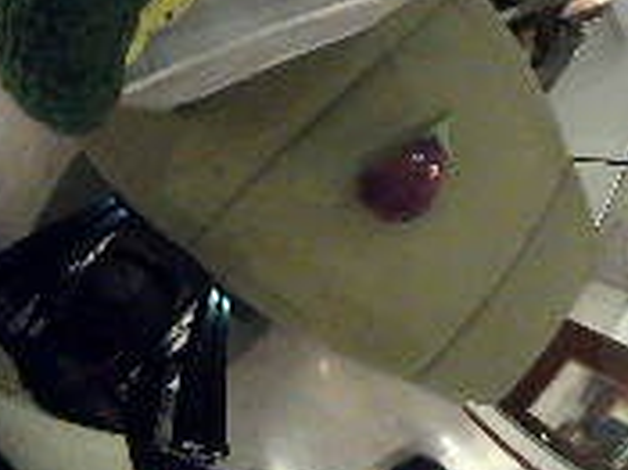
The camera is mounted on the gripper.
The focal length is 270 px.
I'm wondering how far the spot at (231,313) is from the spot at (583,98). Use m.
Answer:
~4.42m
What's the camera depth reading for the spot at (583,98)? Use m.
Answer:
~2.07m
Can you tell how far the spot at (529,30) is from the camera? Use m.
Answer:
~3.32m
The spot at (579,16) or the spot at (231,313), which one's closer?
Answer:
The spot at (231,313)
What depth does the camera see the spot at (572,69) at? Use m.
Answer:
~2.47m
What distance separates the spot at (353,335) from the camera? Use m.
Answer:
~0.52m
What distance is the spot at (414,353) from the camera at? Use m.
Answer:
~0.58m
